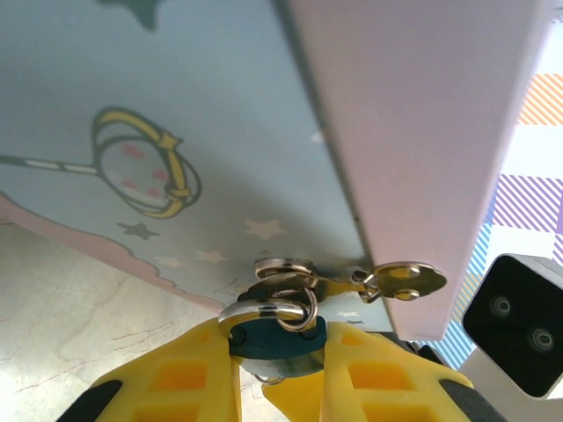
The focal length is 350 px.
Question: Along the viewing direction, how far away is point column 206, row 368?
Answer: 6.8 cm

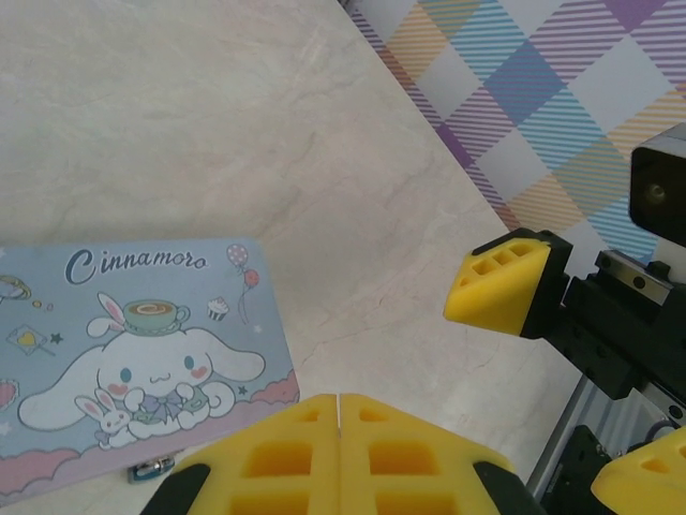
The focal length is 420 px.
Question: Along the viewing direction, how far away is point column 338, row 196?
Answer: 49.1 cm

